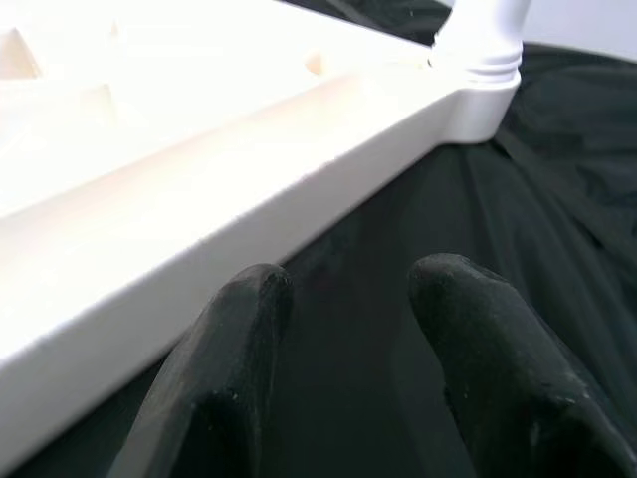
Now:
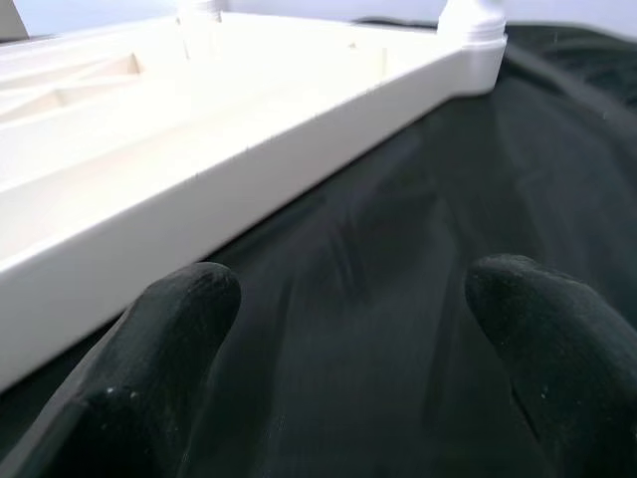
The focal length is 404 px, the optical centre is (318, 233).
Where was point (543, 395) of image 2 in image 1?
on the gripper
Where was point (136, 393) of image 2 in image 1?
on the gripper
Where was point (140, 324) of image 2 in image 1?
on the gripper
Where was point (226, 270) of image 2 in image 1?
on the gripper
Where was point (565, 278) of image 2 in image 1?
on the gripper
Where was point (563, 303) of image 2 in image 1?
on the gripper
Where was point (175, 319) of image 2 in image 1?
on the gripper
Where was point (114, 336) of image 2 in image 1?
on the gripper
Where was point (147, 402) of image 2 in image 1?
on the gripper
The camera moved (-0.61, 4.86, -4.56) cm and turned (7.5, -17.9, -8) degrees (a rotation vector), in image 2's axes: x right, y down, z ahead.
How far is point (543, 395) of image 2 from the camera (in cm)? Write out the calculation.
Same point in image 1: it moves with the camera, so can't triangulate
Depth ~ 7.1 cm
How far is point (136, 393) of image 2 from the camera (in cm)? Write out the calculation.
Same point in image 1: it moves with the camera, so can't triangulate
Depth ~ 5.7 cm
